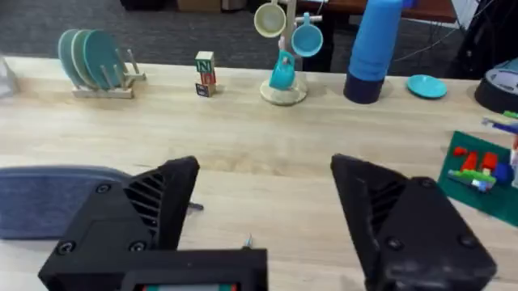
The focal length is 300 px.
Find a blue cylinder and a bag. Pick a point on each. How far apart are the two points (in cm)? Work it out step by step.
Blue cylinder: at (376, 48), depth ≈ 52.3 cm
Bag: at (48, 198), depth ≈ 36.5 cm
Difference across the image ≈ 52.1 cm
Depth difference = 52.3 − 36.5 = 15.8 cm
Total distance = √(difference across the image² + depth difference²) = √(52.1² + 15.8²) = 54.4 cm
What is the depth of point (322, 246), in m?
0.389
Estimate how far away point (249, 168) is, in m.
0.482
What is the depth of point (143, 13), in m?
3.130
